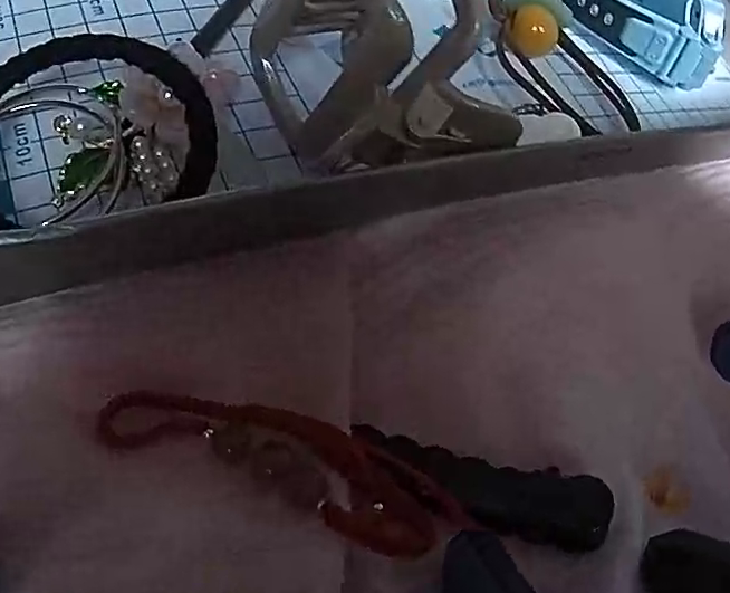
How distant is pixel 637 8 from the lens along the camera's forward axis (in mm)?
213

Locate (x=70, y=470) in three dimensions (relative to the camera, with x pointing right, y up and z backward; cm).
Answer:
(-5.0, -3.0, -10.8)

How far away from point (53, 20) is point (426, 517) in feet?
0.514

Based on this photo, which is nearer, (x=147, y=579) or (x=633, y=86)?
(x=147, y=579)

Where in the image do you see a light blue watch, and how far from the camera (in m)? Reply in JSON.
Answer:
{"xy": [635, 15], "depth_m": 0.214}

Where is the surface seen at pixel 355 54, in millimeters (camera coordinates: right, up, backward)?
(0, 45, -124)

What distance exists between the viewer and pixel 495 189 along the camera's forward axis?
0.563 feet

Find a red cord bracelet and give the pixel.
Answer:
(289, 461)

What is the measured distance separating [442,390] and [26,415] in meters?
0.082

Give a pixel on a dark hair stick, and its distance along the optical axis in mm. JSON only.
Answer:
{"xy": [237, 8], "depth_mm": 183}

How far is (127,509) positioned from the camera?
10.8cm

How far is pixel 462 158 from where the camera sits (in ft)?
0.472

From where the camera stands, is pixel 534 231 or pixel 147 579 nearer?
pixel 147 579

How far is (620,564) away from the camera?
11.8 centimetres

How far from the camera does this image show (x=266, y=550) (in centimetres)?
11.1

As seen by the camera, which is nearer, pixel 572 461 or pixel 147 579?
pixel 147 579

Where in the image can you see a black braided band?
(524, 495)

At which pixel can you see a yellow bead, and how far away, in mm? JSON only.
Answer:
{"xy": [535, 24], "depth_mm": 206}

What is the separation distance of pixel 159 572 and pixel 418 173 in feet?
0.304

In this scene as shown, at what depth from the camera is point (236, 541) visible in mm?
111

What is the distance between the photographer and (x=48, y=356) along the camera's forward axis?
0.389ft

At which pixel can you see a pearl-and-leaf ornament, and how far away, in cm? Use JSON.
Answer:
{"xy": [122, 149], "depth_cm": 13.9}
